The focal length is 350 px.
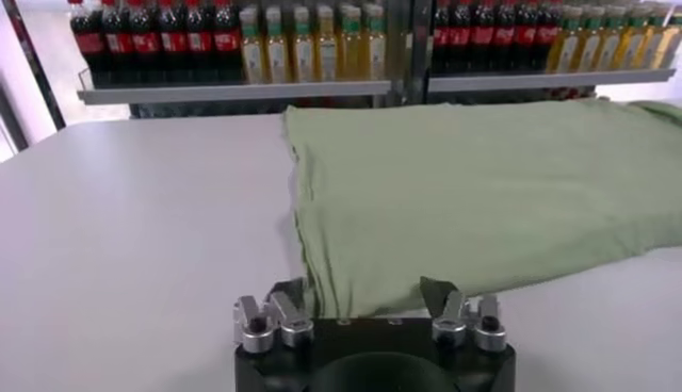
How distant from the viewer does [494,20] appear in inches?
41.39

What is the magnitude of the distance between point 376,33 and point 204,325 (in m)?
1.00

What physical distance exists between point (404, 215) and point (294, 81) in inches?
33.22

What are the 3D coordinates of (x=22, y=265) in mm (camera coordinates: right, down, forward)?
(-239, 48, 262)

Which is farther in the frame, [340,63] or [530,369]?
[340,63]

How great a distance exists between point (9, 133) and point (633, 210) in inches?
86.74

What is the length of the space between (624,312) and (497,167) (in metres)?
0.21

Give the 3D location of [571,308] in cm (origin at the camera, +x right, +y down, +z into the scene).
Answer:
(15.2, 7.0, 23.0)

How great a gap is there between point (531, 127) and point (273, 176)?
38.1 cm

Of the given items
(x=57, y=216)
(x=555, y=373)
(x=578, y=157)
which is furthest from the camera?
(x=578, y=157)

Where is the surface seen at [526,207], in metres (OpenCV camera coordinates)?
(0.176, 0.005, 0.331)

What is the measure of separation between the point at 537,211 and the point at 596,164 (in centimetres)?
15.1

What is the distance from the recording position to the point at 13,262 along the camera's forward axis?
0.866ft

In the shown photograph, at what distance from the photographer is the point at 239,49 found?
990 millimetres

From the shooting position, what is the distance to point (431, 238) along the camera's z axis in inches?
11.48

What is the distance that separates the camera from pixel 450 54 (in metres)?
1.08

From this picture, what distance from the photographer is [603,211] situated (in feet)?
1.05

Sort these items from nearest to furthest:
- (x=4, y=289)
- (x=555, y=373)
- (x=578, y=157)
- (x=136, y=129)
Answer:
(x=555, y=373), (x=4, y=289), (x=578, y=157), (x=136, y=129)

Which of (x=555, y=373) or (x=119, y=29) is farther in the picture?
(x=119, y=29)

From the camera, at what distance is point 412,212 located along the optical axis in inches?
12.80

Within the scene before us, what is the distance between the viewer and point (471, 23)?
1.05 m

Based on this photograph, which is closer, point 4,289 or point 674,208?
point 4,289

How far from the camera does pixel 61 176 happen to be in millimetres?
380
